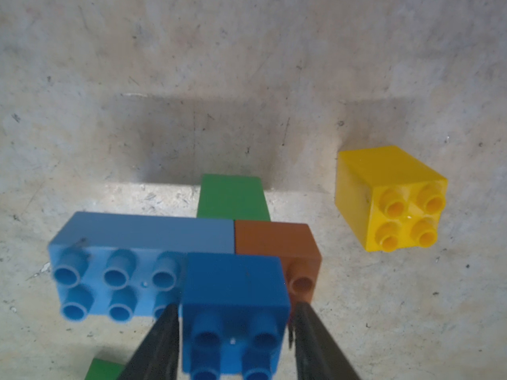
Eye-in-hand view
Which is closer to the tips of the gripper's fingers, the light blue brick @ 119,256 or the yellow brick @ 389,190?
The light blue brick
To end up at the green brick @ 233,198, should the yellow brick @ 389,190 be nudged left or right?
Left
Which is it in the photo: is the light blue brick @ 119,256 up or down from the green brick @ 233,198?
Down
